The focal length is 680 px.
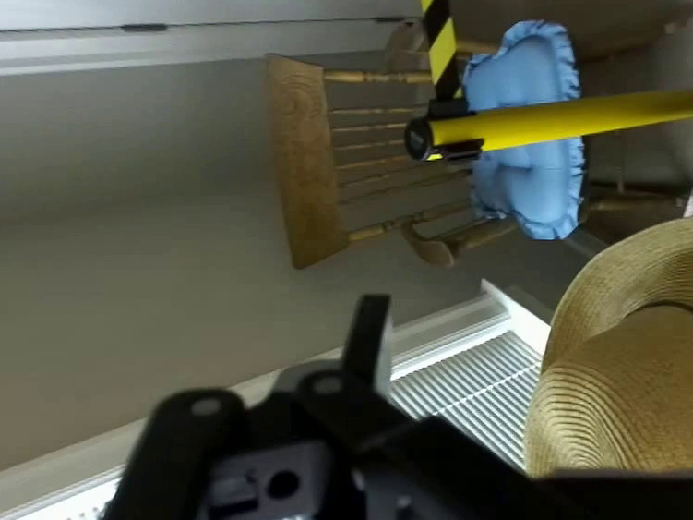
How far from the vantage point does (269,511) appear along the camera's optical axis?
0.12 meters

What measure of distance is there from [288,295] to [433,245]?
384 mm

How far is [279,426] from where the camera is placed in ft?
0.38

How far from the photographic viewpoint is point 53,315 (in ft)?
5.32

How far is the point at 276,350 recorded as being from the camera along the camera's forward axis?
1559mm

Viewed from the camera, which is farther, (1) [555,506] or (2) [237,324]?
(2) [237,324]

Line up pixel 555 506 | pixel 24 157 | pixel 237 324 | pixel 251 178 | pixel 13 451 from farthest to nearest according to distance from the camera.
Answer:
1. pixel 251 178
2. pixel 24 157
3. pixel 237 324
4. pixel 13 451
5. pixel 555 506

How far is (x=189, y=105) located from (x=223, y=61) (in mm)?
275

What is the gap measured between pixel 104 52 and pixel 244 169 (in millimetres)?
531

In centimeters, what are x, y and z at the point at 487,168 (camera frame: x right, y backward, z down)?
(36.3, -170.7, -23.6)

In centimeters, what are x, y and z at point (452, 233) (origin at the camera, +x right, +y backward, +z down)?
(27.5, -172.9, -6.9)

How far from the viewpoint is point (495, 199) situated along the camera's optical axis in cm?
170.2

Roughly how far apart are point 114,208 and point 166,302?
1.632 feet

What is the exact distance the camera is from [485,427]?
1324 mm

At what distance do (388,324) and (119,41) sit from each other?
2.23 m

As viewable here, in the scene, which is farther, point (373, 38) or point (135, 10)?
point (373, 38)

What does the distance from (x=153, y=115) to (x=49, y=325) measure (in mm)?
799

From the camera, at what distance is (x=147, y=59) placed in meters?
2.25

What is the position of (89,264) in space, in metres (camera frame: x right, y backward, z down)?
(-0.633, -1.797, 0.011)

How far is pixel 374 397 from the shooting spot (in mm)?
114

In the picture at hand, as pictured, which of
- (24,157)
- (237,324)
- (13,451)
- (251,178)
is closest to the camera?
(13,451)

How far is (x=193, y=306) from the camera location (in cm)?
167.8

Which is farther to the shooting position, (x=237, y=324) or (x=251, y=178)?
(x=251, y=178)
